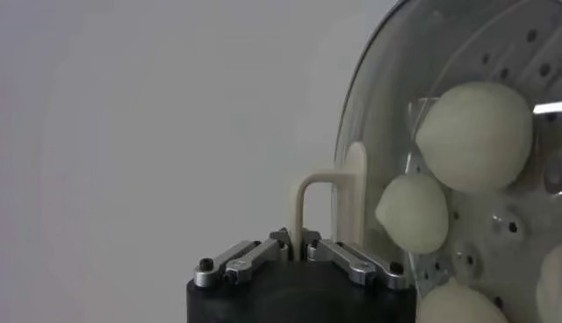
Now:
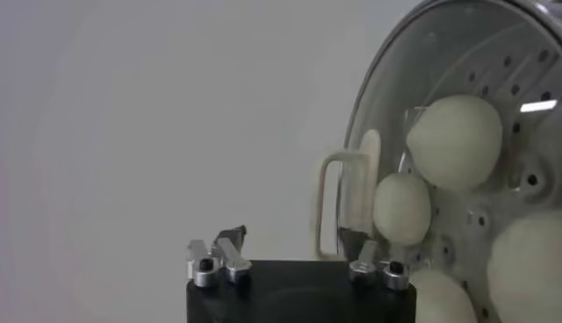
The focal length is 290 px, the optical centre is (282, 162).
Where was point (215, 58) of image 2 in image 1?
[187, 62]
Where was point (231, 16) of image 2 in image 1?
[198, 13]
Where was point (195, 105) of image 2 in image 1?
[171, 116]
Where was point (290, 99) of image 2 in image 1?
[274, 98]
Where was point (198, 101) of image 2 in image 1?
[175, 111]
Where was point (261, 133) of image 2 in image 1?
[247, 139]
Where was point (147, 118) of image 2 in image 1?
[120, 136]
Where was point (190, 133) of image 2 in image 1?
[170, 148]
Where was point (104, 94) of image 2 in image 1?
[69, 115]
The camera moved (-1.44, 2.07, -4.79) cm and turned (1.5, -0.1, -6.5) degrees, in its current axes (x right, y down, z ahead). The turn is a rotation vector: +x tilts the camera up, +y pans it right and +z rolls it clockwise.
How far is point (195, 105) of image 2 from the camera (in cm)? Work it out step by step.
In image 1: (171, 116)
Lens distortion: small
Corrected for the turn = (171, 116) rotated by (-1.5, 0.1, 6.5) degrees = (178, 112)
Disparity in x = 178 - 195 = -17 px
Pixels from centre = 178 - 282 = -104 px
Depth = (focal length * move right - pixels from centre * move ahead) / disparity = (290 * (-1.44) - (-104) * (-4.79)) / (-17) = (-417.6 - 498.16) / (-17) = -915.76 / (-17) = 53.9 cm
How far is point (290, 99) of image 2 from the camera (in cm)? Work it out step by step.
In image 1: (274, 98)
Lens distortion: small
Corrected for the turn = (274, 98) rotated by (-1.5, 0.1, 6.5) degrees = (281, 105)
Disparity in x = 281 - 290 = -9 px, too small to triangulate
Estimated depth ~ 54.2 cm
